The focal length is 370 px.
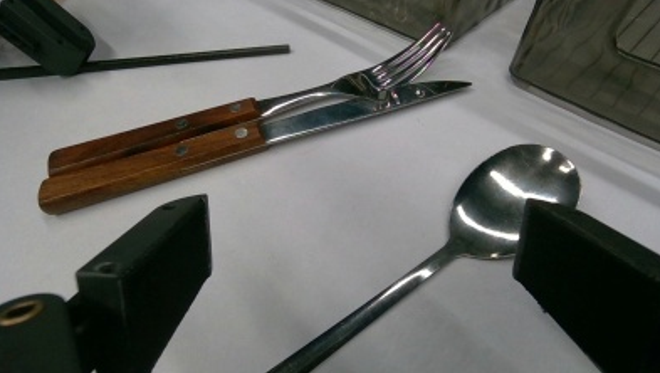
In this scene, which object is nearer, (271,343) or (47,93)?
(271,343)

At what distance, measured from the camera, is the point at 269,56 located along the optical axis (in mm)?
215

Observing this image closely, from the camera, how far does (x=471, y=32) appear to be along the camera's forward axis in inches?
8.57

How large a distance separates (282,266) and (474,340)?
2.70 inches

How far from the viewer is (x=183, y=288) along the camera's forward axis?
0.07 m

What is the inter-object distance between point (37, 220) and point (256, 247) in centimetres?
9.8

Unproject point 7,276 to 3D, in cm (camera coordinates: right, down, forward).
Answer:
(-12.5, 3.5, 13.8)

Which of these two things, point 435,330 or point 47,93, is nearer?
point 435,330

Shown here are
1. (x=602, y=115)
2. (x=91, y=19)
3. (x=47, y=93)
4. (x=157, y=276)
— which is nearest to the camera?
(x=157, y=276)

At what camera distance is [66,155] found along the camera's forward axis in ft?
0.52

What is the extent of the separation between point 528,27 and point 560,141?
0.181 ft

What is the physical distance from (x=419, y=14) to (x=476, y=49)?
0.04 m

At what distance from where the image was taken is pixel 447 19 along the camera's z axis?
0.640 feet

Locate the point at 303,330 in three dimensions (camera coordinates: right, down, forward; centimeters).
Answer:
(-0.9, 4.8, 12.0)

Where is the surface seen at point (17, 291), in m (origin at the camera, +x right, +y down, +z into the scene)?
(-0.117, 0.039, 0.134)

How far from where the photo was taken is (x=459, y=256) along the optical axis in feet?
0.43

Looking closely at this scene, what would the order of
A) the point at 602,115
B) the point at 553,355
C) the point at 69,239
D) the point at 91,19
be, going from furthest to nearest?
the point at 91,19
the point at 602,115
the point at 69,239
the point at 553,355

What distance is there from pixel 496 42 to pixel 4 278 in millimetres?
262

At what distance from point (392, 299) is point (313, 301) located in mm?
27

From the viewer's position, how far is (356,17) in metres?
0.23

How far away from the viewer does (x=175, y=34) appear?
238 mm

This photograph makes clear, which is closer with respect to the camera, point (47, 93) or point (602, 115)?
point (602, 115)

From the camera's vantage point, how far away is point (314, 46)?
21.8cm
